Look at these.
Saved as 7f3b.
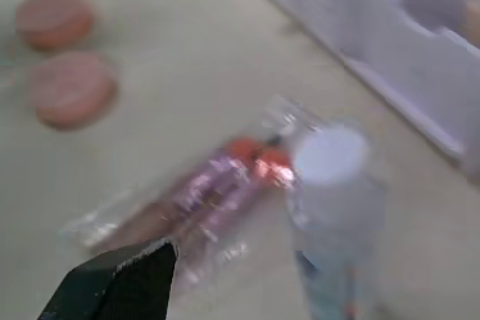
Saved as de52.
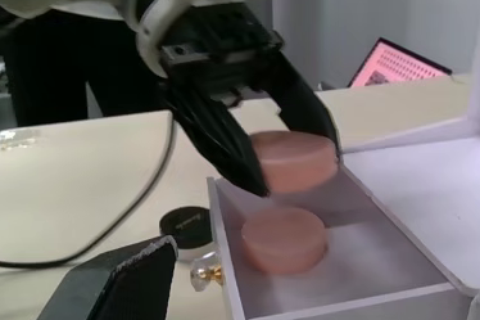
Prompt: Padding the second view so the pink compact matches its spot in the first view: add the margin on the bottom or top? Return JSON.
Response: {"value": "bottom"}

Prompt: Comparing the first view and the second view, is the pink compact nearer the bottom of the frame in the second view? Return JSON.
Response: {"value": "yes"}

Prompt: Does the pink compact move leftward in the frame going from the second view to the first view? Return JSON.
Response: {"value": "yes"}

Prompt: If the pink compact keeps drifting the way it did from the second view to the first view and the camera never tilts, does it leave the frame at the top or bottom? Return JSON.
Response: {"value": "top"}

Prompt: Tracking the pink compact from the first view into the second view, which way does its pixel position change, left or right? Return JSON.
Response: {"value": "right"}

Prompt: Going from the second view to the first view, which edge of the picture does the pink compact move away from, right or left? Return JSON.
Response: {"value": "right"}

